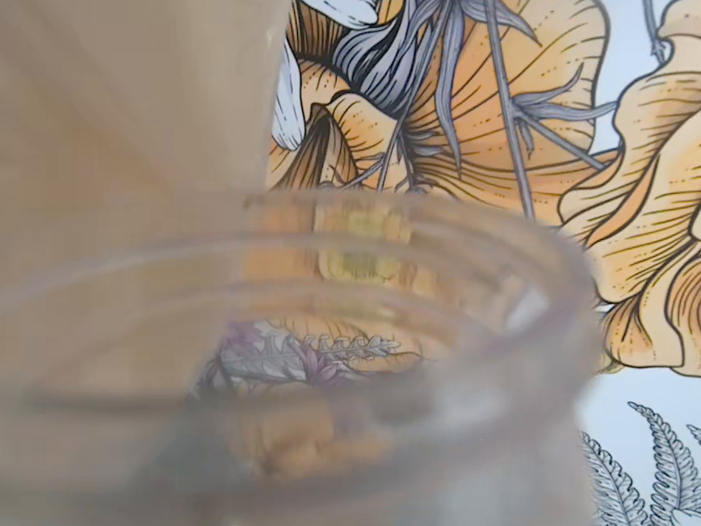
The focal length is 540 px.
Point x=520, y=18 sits 33.1 centimetres from the camera.
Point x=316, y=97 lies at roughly 38.3 centimetres from the camera.
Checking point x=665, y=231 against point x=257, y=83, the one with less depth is point x=257, y=83.
